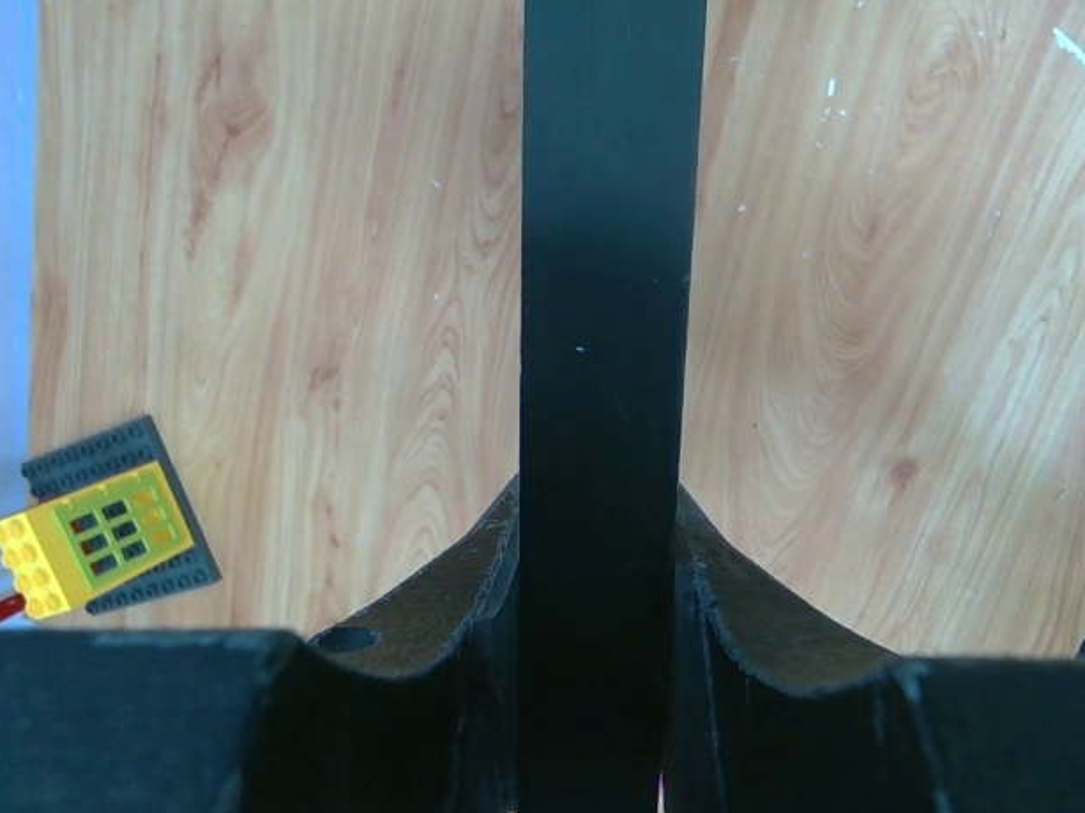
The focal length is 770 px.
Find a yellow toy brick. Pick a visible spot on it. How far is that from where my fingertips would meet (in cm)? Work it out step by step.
Where the fingertips would meet: at (596, 489), depth ≈ 14.9 cm
Yellow toy brick: at (98, 534), depth ≈ 47.3 cm
Ahead = object depth − fingertip depth = 47.3 − 14.9 = 32.4 cm
Right of the fingertips ≈ -31.5 cm
Down from the fingertips ≈ 6.7 cm
Straight-line distance = √(ahead² + right² + down²) = √(32.4² + (-31.5)² + 6.7²) = 45.7 cm
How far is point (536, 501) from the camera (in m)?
0.094
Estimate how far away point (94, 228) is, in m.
0.509
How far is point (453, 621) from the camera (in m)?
0.079
